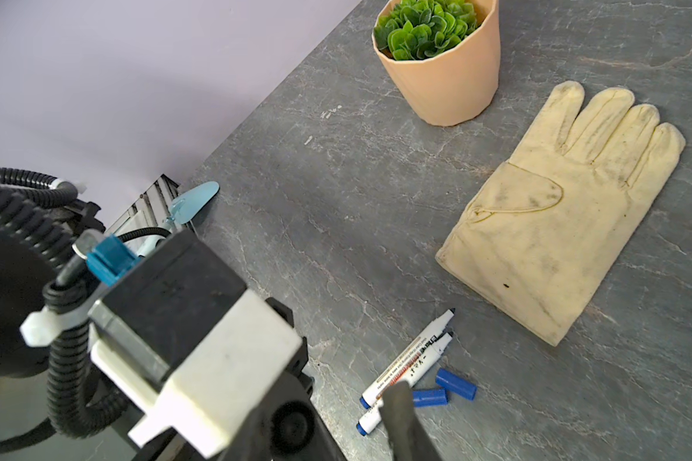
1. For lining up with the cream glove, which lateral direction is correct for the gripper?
right
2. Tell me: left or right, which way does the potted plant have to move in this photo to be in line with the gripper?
left
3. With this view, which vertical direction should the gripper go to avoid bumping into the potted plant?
down
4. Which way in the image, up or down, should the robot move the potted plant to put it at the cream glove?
down
